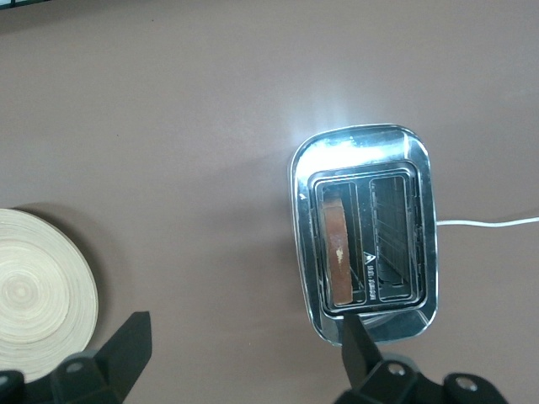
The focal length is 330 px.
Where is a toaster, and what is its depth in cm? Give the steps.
Location: (364, 140)
Edges: (353, 126), (380, 341)
Apparent span = sqrt((380 - 353)^2 + (341 - 126)^2) = 217 px
Physical span ≈ 24.8 cm
Depth = focal length * physical span / apparent span = 330 * 24.8 / 217 = 37.7 cm
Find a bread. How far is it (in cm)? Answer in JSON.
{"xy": [337, 251], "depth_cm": 32.0}
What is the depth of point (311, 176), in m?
0.35
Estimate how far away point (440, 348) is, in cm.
56.3
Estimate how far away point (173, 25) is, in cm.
51.2
